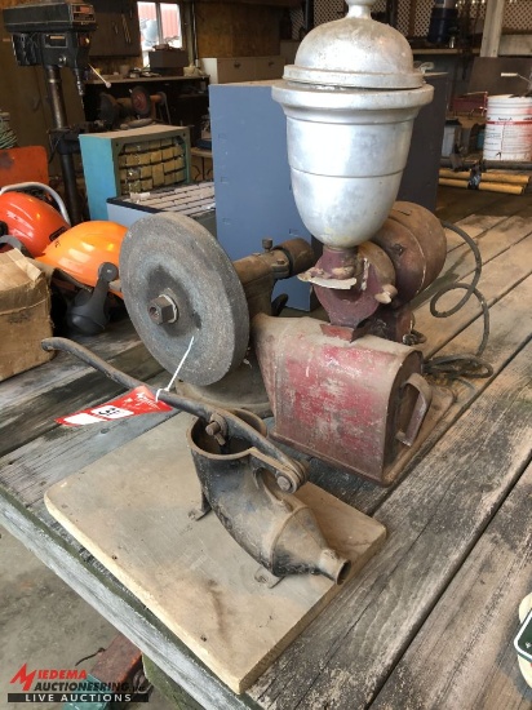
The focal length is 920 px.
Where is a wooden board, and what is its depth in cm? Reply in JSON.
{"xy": [198, 554], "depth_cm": 103.4}
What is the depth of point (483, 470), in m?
1.175
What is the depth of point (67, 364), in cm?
147.2
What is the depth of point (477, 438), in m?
1.235
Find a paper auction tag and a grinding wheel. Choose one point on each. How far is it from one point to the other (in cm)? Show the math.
Paper auction tag: at (118, 408), depth ≈ 103.0 cm
Grinding wheel: at (184, 297), depth ≈ 118.5 cm
Difference across the image ≈ 14.7 cm
Depth difference = 118.5 - 103.0 = 15.5 cm
Straight-line distance = √(difference across the image² + depth difference²) = √(14.7² + 15.5²) = 21.4 cm
